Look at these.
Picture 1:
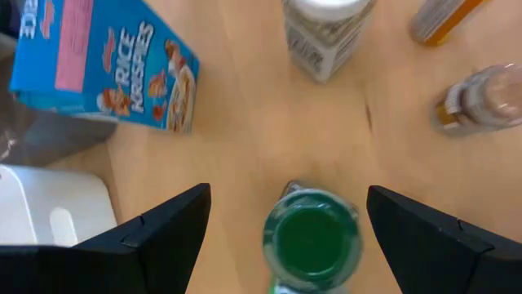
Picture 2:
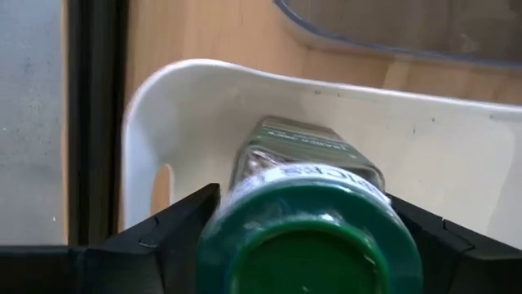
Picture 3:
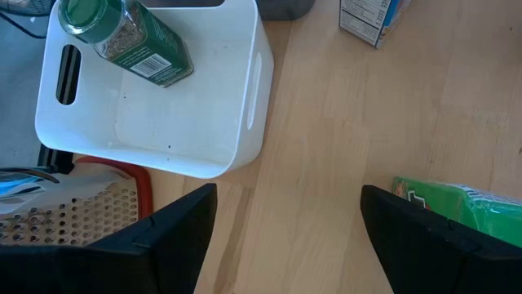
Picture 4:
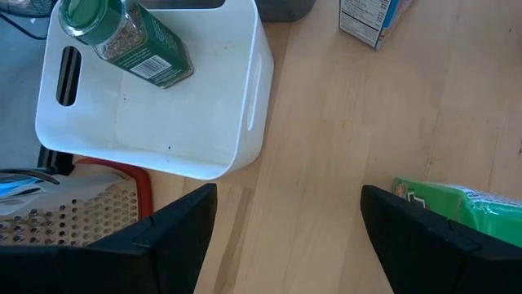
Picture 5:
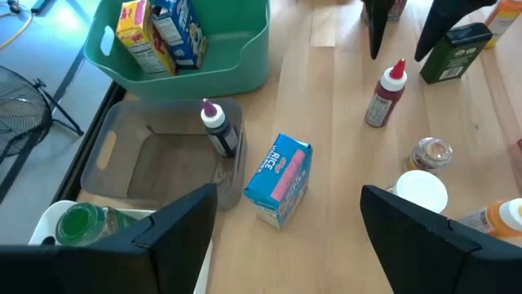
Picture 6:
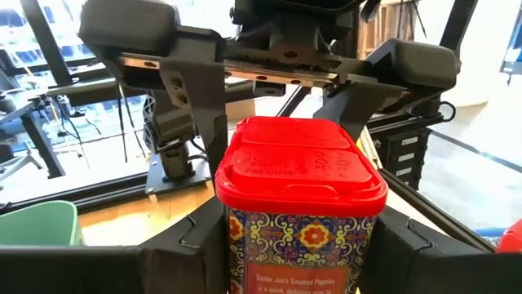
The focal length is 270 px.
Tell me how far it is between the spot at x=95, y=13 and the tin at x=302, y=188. 11 centimetres.
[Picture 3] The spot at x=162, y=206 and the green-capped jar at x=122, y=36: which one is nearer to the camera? The green-capped jar at x=122, y=36.
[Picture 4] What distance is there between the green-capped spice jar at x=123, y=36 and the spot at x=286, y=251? 23 centimetres.
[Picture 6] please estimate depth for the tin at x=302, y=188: 7 centimetres.
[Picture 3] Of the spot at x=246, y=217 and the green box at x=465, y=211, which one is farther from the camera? The spot at x=246, y=217.
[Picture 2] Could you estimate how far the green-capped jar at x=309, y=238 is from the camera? 6 centimetres.
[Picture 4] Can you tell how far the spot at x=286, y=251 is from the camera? 25 centimetres.
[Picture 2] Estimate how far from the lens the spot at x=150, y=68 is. 15 centimetres.
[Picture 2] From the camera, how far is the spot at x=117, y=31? 14 centimetres.
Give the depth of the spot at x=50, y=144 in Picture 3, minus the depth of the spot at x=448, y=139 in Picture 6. -201 centimetres.
